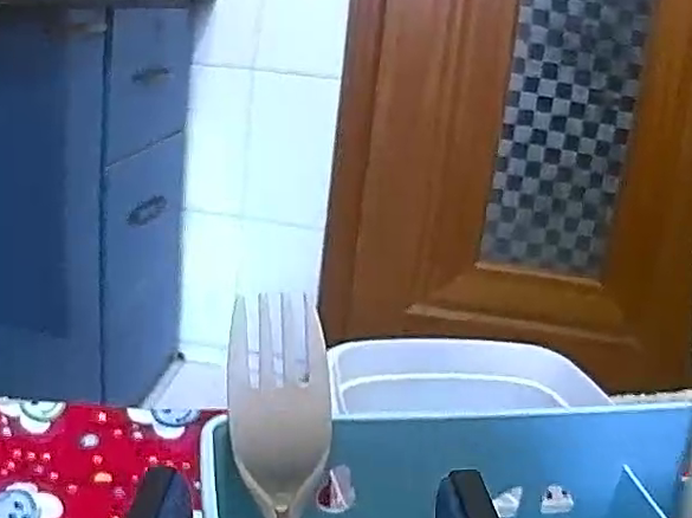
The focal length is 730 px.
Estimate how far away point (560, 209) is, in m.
1.337
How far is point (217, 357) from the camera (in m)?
1.583
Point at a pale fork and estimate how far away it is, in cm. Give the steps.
Location: (278, 387)
Edge pixels: (230, 437), (330, 431)
Apparent size = √((330 - 230)² + (437 - 431)²) = 100 px
Physical size ≈ 2.5 cm
Depth = focal length · physical size / apparent size = 730 · 2.5 / 100 = 18.2 cm
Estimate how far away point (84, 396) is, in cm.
109.7
